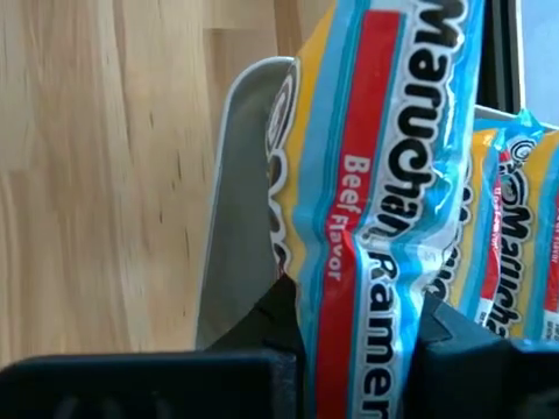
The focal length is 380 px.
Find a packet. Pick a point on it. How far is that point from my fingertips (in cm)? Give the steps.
Where the fingertips would meet: pixel (340, 274), depth ≈ 10.9 cm
Packet: pixel (369, 126), depth ≈ 6.6 cm
Forward = object depth − fingertip depth = 6.6 − 10.9 = -4.3 cm
Right of the fingertips ≈ 0.1 cm
Down from the fingertips ≈ -3.3 cm
Straight-line distance = √(forward² + right² + down²) = √((-4.3)² + 0.1² + (-3.3)²) = 5.4 cm
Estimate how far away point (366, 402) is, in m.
0.06
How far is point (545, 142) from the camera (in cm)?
15.5
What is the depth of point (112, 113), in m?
0.21
